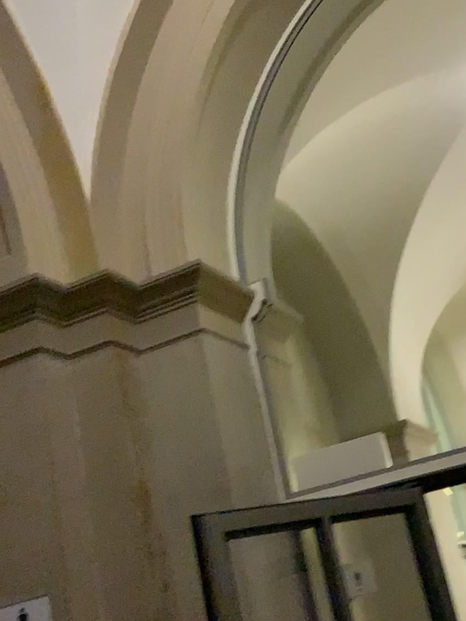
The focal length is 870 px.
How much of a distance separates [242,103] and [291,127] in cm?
51

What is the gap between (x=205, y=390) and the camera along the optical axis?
3.06 metres

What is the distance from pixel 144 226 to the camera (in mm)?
3197

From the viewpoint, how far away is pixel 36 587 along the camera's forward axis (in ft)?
8.95

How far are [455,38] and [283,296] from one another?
2091 mm

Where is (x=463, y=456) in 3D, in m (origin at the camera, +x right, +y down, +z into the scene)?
(0.77, 0.49, 2.90)

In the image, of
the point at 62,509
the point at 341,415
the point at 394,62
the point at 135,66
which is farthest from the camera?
the point at 394,62

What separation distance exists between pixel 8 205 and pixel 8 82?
1.50ft

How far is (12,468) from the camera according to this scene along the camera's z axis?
2879 millimetres

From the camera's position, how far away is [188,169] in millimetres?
3289

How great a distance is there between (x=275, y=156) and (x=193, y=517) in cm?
177

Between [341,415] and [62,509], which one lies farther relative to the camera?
[341,415]

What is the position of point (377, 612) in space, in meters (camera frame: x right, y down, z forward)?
(0.42, 0.88, 2.56)

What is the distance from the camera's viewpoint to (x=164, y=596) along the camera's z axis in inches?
109

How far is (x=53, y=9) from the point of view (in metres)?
3.16

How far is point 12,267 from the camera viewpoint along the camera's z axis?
3.14 metres

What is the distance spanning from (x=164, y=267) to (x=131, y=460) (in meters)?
0.69

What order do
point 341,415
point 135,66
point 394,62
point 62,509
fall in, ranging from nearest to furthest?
point 62,509 < point 135,66 < point 341,415 < point 394,62

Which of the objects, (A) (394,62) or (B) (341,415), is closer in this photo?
(B) (341,415)

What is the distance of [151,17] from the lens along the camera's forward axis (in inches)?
132

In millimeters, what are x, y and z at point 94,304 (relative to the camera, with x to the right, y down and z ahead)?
(-477, -21, 3042)

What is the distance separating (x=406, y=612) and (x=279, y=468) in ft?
2.36
